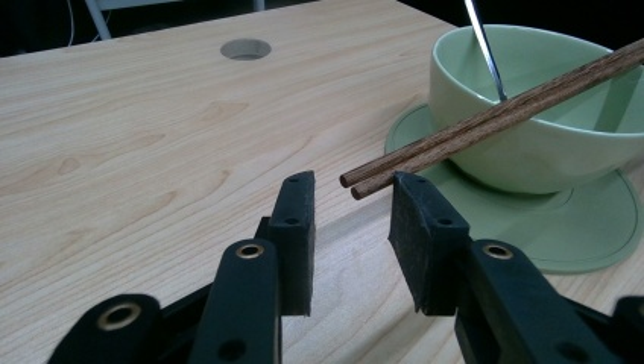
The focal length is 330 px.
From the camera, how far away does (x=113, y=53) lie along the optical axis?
0.310 m

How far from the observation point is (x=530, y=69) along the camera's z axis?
0.228 m

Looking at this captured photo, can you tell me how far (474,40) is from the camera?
21.8cm

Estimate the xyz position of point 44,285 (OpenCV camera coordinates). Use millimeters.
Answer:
(-128, 48, 151)

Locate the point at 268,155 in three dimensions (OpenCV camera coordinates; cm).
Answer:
(-3.6, -1.8, 22.2)

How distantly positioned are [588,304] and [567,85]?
106 mm

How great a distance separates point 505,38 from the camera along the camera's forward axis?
0.222m

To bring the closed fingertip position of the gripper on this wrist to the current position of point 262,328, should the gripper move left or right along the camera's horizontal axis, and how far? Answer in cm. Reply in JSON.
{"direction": "left", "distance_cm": 1.9}

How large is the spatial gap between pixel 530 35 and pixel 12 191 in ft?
1.102

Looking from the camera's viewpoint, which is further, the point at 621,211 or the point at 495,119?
the point at 621,211

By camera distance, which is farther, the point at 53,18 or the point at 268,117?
the point at 53,18

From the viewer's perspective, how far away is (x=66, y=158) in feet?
0.688

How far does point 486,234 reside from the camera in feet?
0.589

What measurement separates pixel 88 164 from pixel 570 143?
0.264m

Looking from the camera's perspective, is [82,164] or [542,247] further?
[82,164]

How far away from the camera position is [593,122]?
20.7 cm

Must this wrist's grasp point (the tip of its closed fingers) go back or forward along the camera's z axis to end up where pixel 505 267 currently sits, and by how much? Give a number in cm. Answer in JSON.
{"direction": "back", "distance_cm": 5.0}

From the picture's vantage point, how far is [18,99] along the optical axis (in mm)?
251

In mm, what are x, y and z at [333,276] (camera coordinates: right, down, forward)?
(5, 47, 163)

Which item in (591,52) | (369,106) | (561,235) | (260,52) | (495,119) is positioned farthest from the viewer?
(260,52)

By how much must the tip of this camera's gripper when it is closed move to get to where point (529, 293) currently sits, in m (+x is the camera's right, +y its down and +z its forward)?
(0.026, 0.012, -0.057)

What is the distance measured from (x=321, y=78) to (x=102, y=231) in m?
0.208

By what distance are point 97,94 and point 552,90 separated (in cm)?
30.7

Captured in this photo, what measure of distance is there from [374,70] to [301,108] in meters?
0.096

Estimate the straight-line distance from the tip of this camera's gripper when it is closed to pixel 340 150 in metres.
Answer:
0.120

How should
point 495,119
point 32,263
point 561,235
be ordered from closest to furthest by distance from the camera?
point 495,119
point 32,263
point 561,235

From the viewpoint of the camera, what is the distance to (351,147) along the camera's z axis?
232mm
